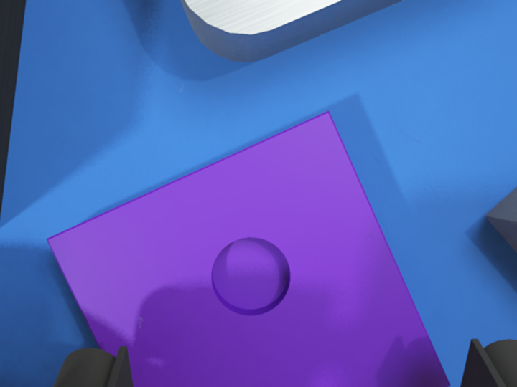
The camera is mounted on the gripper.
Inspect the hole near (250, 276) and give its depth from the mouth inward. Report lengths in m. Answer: 0.006
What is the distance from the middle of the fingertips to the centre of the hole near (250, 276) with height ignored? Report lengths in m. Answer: 0.020
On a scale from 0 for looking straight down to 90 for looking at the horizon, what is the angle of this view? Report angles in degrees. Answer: 3
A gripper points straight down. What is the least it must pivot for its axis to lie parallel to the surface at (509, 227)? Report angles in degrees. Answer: 0
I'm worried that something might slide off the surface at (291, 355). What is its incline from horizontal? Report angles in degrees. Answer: 0
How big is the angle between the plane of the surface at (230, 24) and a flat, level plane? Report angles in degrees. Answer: 0
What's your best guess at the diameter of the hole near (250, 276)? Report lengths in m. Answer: 0.021
